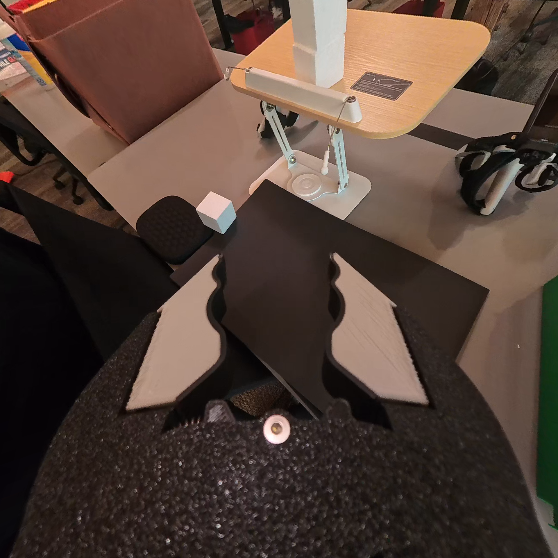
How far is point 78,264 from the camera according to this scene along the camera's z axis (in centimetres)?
28.7

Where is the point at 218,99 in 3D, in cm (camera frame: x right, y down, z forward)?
(-18.8, -56.0, 73.0)

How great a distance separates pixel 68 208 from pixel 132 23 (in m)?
1.95

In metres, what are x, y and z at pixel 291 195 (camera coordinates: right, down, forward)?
(0.026, -0.172, 0.483)

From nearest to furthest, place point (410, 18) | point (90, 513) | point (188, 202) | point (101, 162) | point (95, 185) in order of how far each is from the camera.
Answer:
point (90, 513), point (410, 18), point (188, 202), point (95, 185), point (101, 162)

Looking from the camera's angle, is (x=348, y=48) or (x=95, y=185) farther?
(x=95, y=185)

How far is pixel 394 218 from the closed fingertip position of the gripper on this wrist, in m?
0.36

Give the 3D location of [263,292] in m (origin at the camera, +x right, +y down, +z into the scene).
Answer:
(-0.026, 0.023, 0.394)

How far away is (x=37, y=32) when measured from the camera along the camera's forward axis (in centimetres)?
66.9

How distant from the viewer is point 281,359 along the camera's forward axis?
334mm

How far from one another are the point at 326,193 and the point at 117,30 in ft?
2.18

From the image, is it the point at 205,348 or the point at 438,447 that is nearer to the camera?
the point at 438,447

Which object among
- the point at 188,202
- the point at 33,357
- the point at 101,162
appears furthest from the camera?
the point at 101,162

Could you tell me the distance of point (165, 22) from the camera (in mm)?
622

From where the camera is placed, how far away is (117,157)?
0.68 metres

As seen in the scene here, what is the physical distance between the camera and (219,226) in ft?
1.46

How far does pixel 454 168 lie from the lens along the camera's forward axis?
45.7 cm

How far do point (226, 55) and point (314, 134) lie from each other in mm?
732

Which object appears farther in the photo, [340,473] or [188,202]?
[188,202]

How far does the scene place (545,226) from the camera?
0.38 m

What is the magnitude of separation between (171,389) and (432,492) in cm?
6.2

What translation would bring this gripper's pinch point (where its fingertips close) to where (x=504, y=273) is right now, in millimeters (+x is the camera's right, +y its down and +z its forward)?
(342, 5, 202)

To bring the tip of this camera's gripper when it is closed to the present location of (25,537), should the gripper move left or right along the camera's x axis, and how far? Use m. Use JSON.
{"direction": "left", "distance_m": 0.043}

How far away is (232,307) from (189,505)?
1.158 ft

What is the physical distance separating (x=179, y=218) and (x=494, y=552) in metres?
0.56

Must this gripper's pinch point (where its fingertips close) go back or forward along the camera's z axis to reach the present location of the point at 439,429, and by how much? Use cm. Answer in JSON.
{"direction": "back", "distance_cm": 9.7}

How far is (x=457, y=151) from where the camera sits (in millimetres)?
474
